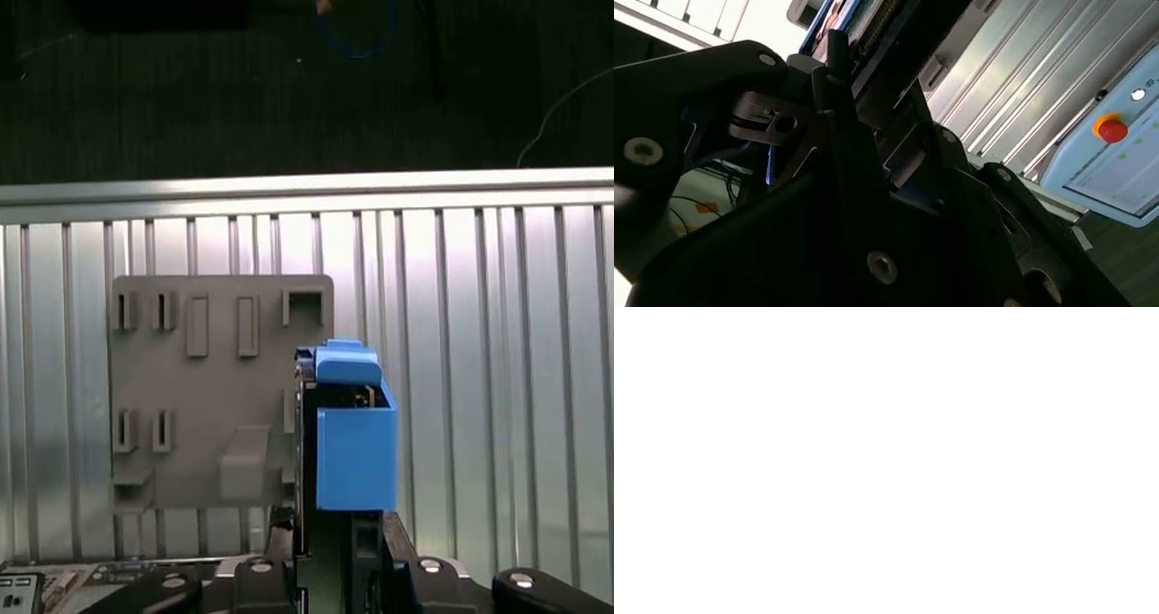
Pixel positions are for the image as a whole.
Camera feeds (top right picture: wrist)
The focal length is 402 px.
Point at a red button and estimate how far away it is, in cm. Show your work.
Pixel: (1112, 129)
Edges: (1105, 121), (1122, 140)
Size in the image = sqrt((1122 - 1105)^2 + (140 - 121)^2) = 25 px
Real size: about 3.0 cm
Distance from the camera = focal length * real size / size in the image = 402 * 3.0 / 25 = 48.2 cm
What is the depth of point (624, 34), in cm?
135.0
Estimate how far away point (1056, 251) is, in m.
0.099
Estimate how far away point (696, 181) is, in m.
1.479
